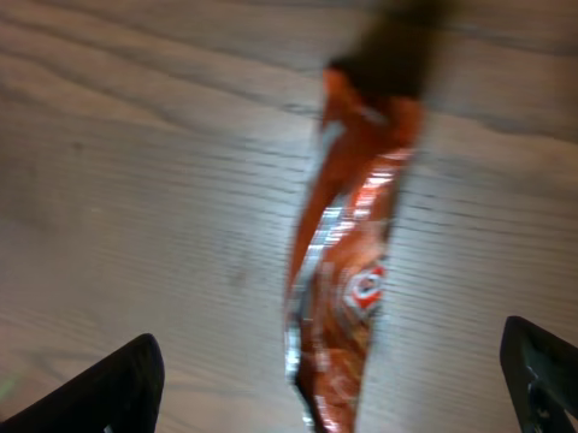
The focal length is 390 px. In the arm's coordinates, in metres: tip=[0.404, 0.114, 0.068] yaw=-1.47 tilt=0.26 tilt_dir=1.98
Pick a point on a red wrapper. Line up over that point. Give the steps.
Red wrapper: pixel (335, 215)
Spot straight below the gripper: (352, 256)
Offset right in the picture ≈ -0.005 m
Offset up in the picture ≈ 0.017 m
Picture right, in the arm's axes = (cos(yaw), sin(yaw)) = (cos(-1.47), sin(-1.47)) = (0.101, -0.995)
Picture up, in the arm's axes = (-sin(yaw), cos(yaw)) = (0.995, 0.101)
Move = offset right * picture right + offset up * picture up = -0.005 * (0.101, -0.995) + 0.017 * (0.995, 0.101) = (0.016, 0.007) m
New position = tip + move = (0.404, 0.114) + (0.016, 0.007) = (0.420, 0.121) m
Length of the move = sqrt(0.016^2 + 0.007^2) = 0.017 m
Lined up to begin with (within 0.02 m)? 0.017 < 0.02, so yes
